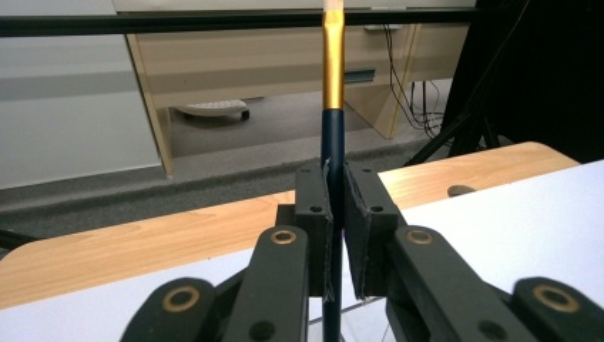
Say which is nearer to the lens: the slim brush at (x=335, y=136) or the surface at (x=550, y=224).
The slim brush at (x=335, y=136).

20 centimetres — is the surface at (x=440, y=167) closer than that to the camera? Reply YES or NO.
NO.

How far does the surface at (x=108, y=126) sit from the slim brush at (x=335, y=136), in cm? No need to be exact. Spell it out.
One hundred twenty-eight centimetres.

